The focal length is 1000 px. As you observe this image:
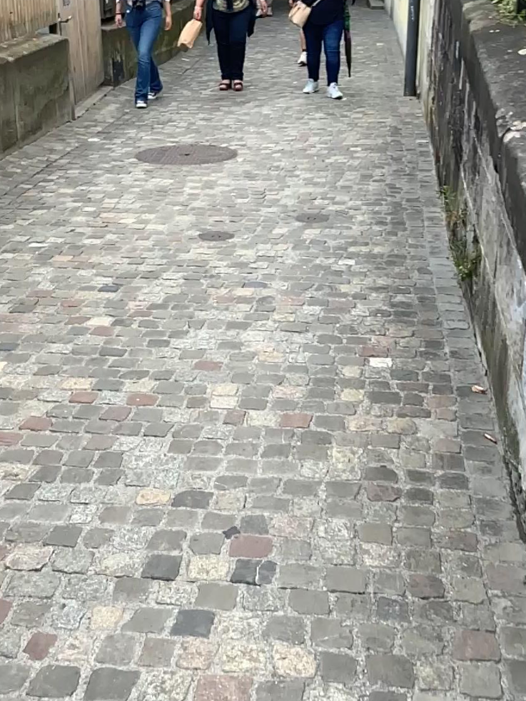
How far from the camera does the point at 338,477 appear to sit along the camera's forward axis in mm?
2790

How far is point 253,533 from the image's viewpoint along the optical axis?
2534mm

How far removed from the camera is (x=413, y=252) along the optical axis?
4.70 metres

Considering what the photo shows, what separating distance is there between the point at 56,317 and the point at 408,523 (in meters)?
1.94

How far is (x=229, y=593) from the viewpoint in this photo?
2.30m

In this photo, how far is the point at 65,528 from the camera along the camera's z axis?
2555mm

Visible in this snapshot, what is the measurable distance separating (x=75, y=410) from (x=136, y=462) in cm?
41

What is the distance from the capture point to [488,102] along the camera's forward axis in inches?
117

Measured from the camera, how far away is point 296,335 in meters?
3.76

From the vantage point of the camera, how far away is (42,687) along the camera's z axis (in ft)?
6.60

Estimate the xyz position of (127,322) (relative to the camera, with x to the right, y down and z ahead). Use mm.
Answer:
(-534, -112, 3917)

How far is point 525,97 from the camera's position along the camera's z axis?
112 inches

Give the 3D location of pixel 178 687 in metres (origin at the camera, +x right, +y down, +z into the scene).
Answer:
(-0.17, 0.67, 2.01)

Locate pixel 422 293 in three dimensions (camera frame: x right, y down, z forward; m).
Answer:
(0.66, -0.24, 4.16)
